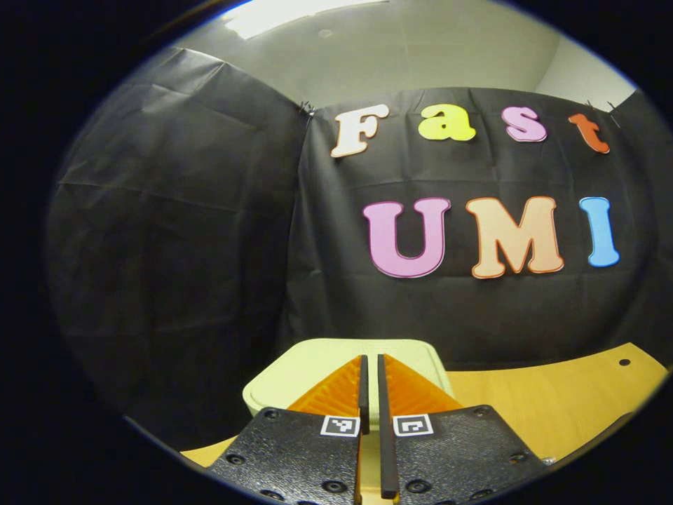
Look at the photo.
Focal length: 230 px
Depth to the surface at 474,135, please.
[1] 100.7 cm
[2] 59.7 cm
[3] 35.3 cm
[2]
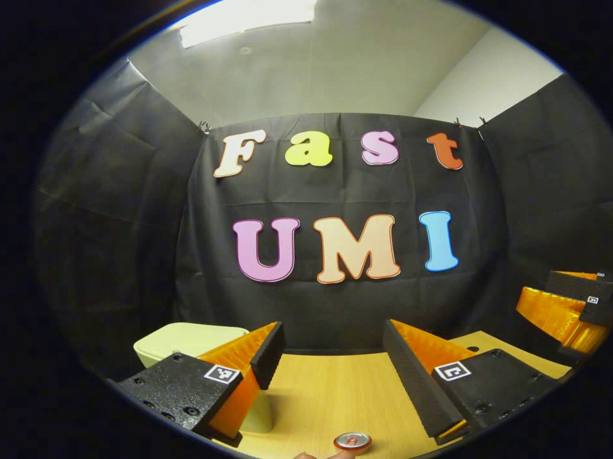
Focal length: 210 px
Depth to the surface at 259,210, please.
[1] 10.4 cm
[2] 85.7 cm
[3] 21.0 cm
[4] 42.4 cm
[2]
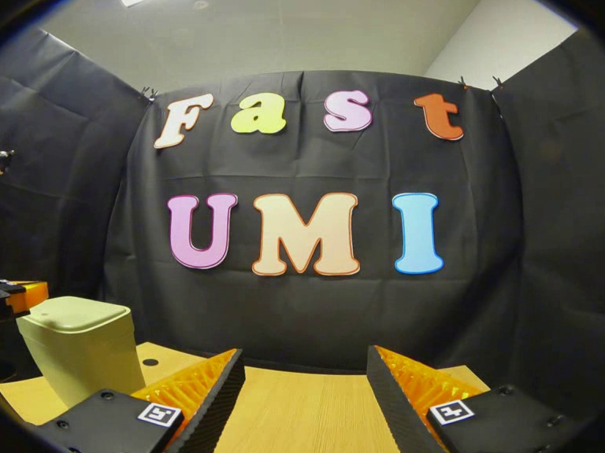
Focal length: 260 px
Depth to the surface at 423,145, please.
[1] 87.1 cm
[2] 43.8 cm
[1]
